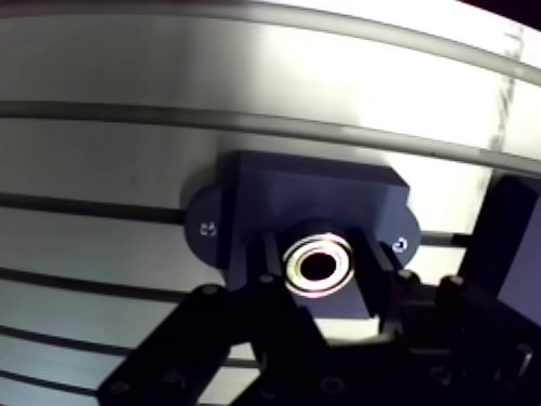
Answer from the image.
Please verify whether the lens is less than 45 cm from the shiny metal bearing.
Yes.
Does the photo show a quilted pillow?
No.
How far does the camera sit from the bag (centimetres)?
Not in this picture.
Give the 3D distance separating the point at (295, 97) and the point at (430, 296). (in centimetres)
10.1 cm.
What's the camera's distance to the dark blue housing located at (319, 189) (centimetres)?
17.5 cm.
